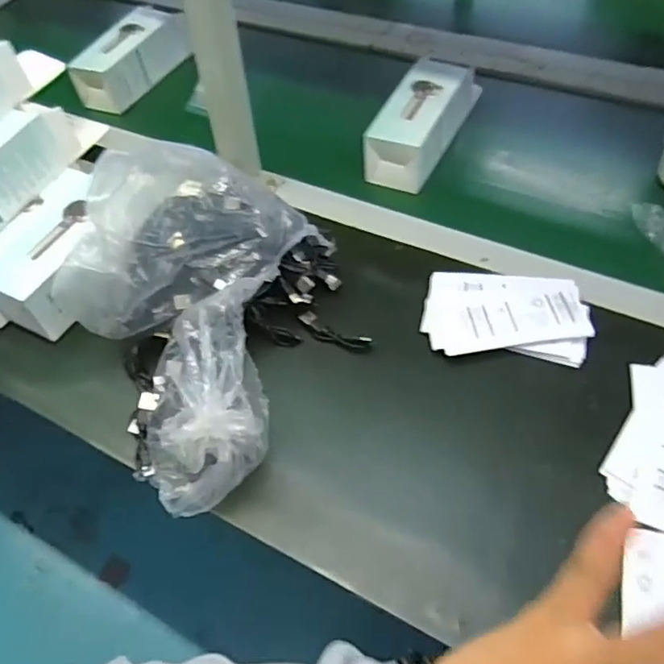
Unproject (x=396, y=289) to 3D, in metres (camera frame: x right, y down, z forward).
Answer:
(0.058, -0.038, 0.524)

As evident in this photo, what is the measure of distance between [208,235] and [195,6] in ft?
0.688

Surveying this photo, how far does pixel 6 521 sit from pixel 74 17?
1.093m

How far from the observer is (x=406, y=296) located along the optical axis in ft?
1.702

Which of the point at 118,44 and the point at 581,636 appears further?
the point at 118,44

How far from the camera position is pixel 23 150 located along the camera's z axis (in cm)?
53.9

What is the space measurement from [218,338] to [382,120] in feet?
1.030

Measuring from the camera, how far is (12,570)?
1169 mm

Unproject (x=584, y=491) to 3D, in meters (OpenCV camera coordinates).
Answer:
(0.179, 0.113, 0.413)

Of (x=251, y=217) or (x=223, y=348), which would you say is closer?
(x=223, y=348)

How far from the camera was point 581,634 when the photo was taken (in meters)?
0.207

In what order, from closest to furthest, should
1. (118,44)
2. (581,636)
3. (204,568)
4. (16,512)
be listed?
(581,636) < (118,44) < (204,568) < (16,512)

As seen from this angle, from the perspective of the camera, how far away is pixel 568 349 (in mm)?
477

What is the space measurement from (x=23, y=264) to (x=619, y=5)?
1080mm

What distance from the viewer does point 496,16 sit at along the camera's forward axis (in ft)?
3.737

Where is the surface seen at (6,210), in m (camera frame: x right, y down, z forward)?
(-0.302, -0.112, 0.539)

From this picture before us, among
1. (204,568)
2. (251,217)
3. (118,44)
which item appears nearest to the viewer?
(251,217)

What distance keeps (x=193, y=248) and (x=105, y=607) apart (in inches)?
37.26

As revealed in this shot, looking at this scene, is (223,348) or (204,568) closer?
(223,348)

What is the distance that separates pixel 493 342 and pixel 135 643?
3.216ft

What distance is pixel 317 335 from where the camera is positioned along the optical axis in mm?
504

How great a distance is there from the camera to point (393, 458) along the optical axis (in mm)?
457

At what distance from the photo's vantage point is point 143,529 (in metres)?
1.149
